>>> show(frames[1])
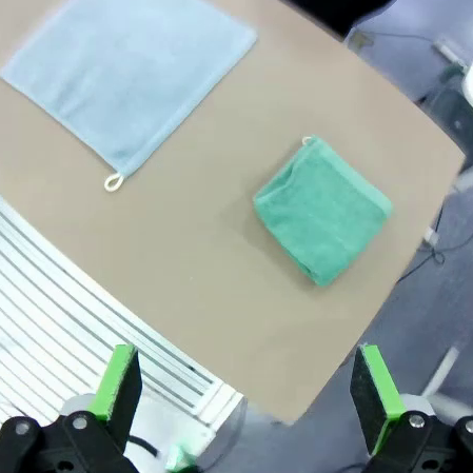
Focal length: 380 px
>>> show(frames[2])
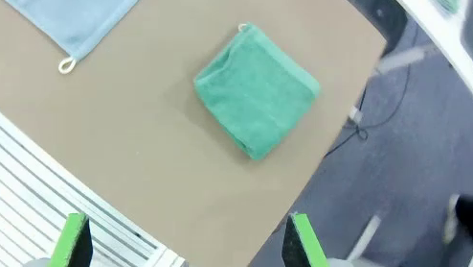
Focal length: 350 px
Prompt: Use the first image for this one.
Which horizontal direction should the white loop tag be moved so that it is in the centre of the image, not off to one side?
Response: right

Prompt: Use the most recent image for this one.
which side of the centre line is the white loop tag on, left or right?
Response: left

